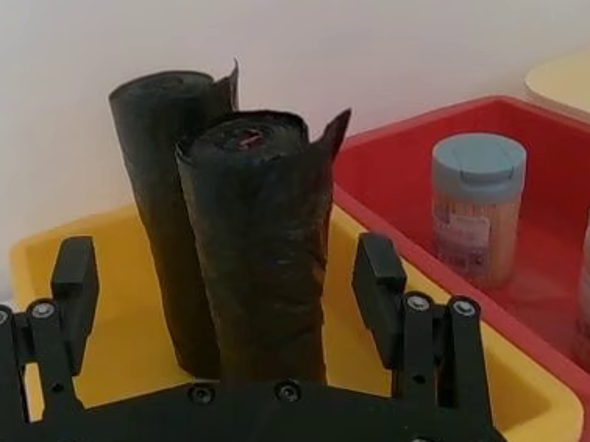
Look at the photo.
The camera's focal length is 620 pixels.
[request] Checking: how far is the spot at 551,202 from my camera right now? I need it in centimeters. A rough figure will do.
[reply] 44 cm.
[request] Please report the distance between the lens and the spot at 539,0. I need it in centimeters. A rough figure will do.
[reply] 52 cm.
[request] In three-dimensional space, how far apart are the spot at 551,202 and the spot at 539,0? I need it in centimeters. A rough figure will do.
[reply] 19 cm.
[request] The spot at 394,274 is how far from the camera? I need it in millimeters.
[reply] 164 mm.
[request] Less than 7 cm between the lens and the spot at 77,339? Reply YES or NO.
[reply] NO.
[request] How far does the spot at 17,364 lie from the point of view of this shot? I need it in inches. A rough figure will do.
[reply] 5 in.
